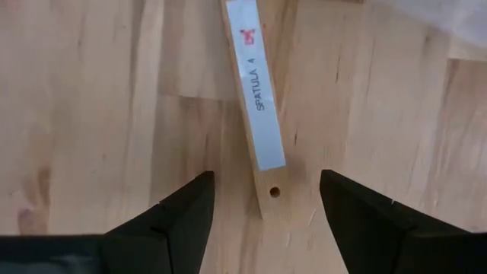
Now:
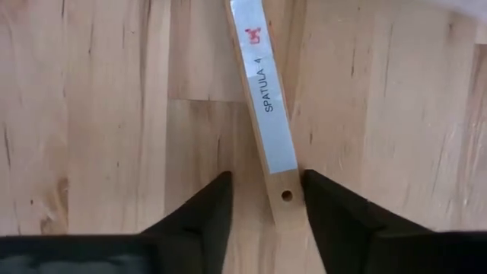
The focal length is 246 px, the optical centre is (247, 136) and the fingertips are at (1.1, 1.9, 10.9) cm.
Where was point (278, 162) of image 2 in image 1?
[267, 159]
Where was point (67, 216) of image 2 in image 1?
[48, 208]
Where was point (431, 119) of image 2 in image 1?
[404, 127]
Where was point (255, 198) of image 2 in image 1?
[241, 195]
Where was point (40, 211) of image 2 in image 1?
[19, 203]
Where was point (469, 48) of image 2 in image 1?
[442, 62]
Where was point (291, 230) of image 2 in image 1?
[277, 226]
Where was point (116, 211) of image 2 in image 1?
[99, 205]
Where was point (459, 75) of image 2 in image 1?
[434, 87]
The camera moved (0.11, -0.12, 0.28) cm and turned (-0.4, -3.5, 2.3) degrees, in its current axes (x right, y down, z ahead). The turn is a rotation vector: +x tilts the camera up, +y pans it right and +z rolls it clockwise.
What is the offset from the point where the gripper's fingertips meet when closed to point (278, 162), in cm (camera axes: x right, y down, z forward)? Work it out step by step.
Same point in image 1: (267, 159)
Lens distortion: small
Corrected for the turn = (267, 159) rotated by (0.4, 3.5, -2.3) degrees = (283, 156)
Disparity in y = 156 − 162 = -6 px, too small to triangulate
Estimated depth ≈ 9.8 cm
Right of the camera = (x − centre x) × depth / focal length = (278 − 247) × 9.8 / 246 = 1.2 cm
Down from the camera = (y − centre y) × depth / focal length = (162 − 136) × 9.8 / 246 = 1.0 cm
From the fingertips = (right, down, depth) − fingertips = (1.2, 1.0, 9.8) − (1.1, 1.9, 10.9) = (0.1, -0.9, -1.1) cm
Between the fingers? maybe
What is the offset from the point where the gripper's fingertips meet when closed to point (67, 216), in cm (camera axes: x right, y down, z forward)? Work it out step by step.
Same point in image 1: (48, 208)
Lens distortion: small
Corrected for the turn = (48, 208) rotated by (0.4, 3.5, -2.3) degrees = (75, 210)
Disparity in x = 75 − 67 = 8 px, too small to triangulate
Estimated depth ≈ 10.2 cm
Right of the camera ≈ -7.6 cm
Down from the camera ≈ 3.4 cm
From the fingertips = (right, down, depth) − fingertips = (-7.6, 3.4, 10.2) − (1.1, 1.9, 10.9) = (-8.7, 1.5, -0.7) cm
Between the fingers? no
